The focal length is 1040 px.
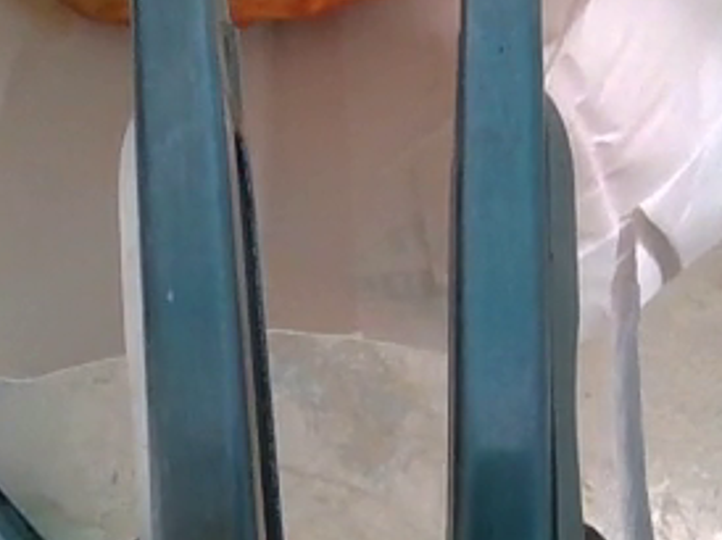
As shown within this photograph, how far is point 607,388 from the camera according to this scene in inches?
10.60

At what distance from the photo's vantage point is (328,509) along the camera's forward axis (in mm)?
350

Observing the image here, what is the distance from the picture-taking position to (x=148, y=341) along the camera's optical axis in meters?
0.08

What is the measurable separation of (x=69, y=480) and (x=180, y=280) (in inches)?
16.59

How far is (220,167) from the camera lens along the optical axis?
0.257 feet

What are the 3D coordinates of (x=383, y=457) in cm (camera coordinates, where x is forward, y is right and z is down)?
(33.0, 0.7, 5.9)

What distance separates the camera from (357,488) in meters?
0.34

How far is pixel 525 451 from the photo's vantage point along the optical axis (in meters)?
0.07

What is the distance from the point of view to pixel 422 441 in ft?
1.04

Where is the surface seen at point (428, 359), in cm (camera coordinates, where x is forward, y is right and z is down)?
(31.4, 2.0, 2.7)

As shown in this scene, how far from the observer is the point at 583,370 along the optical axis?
0.898ft

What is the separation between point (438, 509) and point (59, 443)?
22.7 centimetres

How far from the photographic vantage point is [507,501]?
0.238 feet

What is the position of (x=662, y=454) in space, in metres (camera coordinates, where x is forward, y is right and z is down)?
(0.262, 0.076, 0.046)
